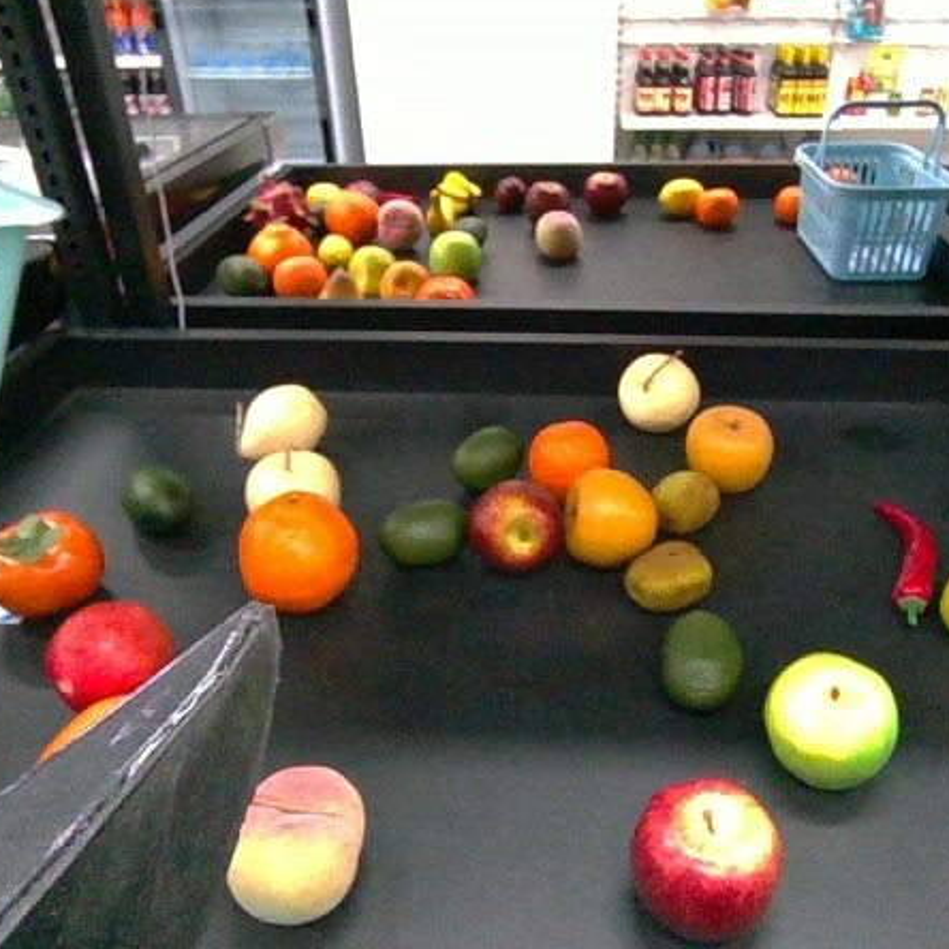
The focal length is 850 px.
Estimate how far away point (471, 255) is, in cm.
140.4
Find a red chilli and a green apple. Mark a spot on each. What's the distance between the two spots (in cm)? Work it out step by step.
Red chilli: at (913, 590), depth ≈ 70.7 cm
Green apple: at (832, 719), depth ≈ 54.8 cm
Offset across the image ≈ 13.3 cm
Depth offset = 70.7 - 54.8 = 15.9 cm
Distance = √(offset across the image² + depth offset²) = √(13.3² + 15.9²) = 20.7 cm
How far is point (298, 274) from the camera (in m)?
1.325
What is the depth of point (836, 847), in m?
0.526
